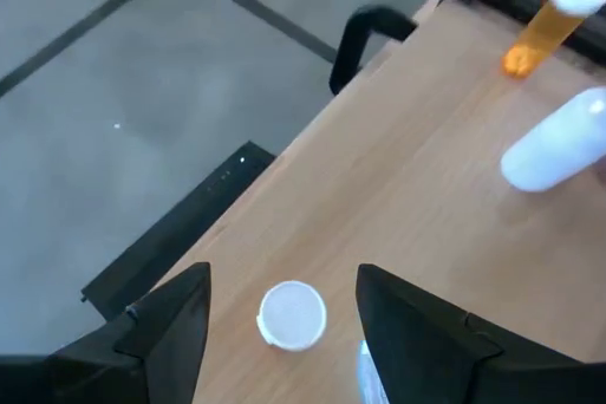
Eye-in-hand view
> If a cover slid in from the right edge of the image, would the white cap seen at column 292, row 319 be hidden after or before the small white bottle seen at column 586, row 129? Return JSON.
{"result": "after"}
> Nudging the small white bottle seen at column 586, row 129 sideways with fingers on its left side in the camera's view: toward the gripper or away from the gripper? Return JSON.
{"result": "away from the gripper"}
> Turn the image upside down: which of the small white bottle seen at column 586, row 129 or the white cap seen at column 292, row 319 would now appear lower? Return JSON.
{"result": "the small white bottle"}
